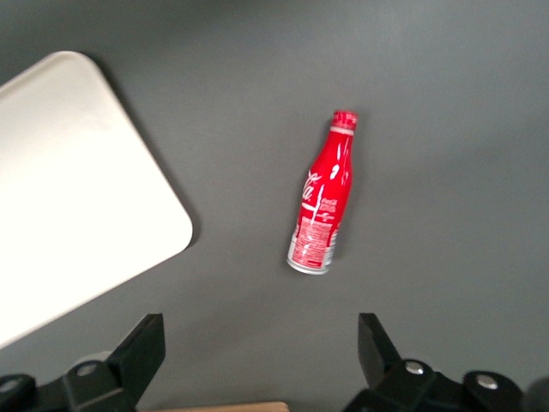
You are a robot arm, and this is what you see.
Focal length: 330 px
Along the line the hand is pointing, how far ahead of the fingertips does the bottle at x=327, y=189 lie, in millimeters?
around 218 mm

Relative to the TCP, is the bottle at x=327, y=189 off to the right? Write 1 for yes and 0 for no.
1

